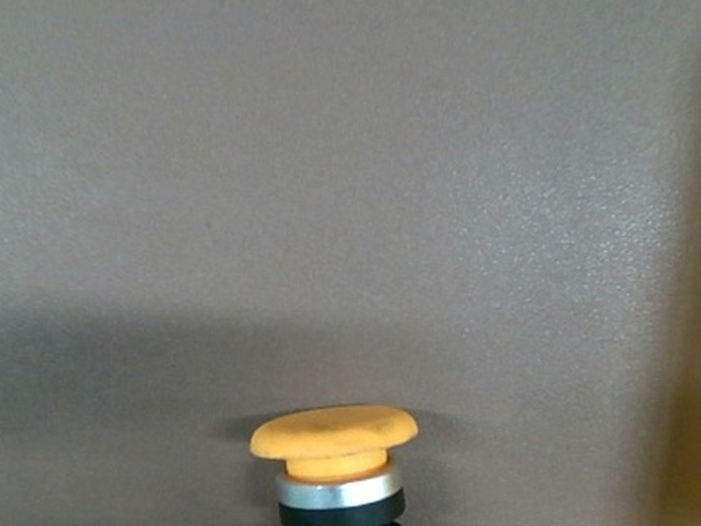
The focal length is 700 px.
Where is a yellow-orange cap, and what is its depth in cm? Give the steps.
Location: (325, 445)
Endpoints: (251, 444), (400, 444)
Apparent size = 400 - 251 = 149 px
True size ~ 3.3 cm
Depth = focal length * true size / apparent size = 700 * 3.3 / 149 = 15.5 cm
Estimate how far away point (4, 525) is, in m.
0.184
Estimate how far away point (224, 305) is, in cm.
17.9
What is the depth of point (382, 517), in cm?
15.4
